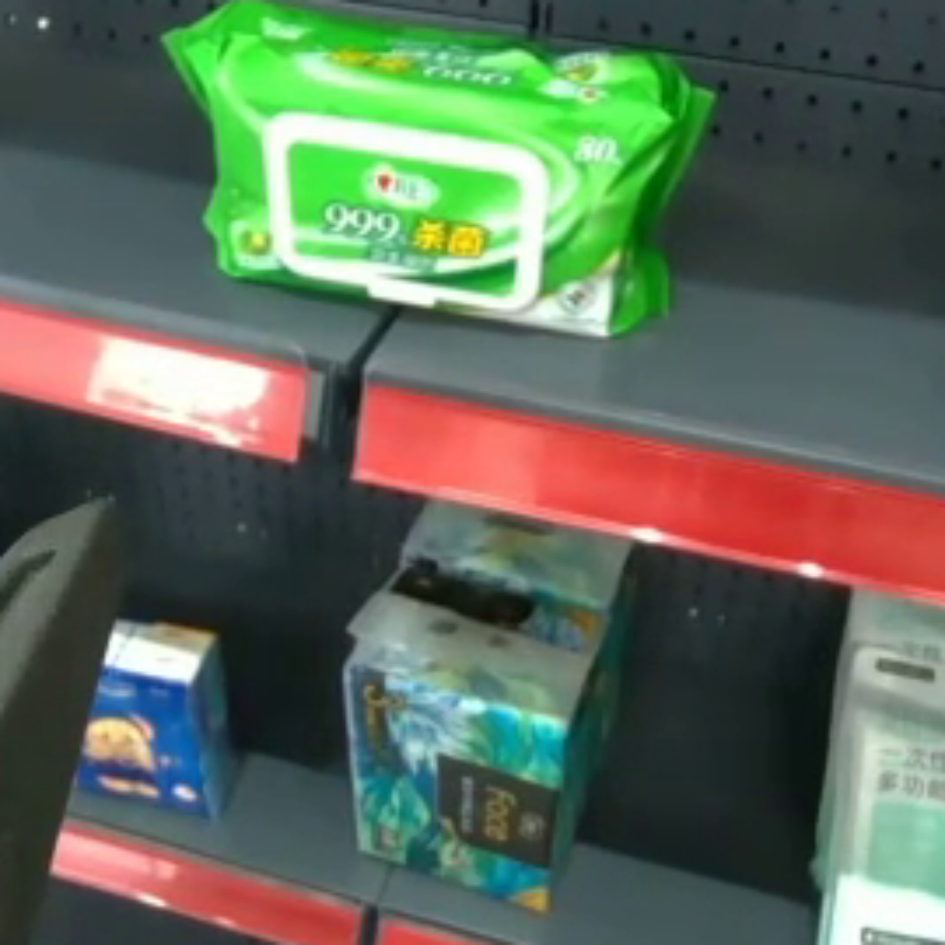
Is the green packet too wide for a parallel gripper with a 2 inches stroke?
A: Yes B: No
A: Yes
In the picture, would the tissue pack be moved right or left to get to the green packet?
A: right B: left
A: right
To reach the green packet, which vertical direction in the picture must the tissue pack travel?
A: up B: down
A: up
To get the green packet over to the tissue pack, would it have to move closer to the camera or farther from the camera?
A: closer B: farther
B: farther
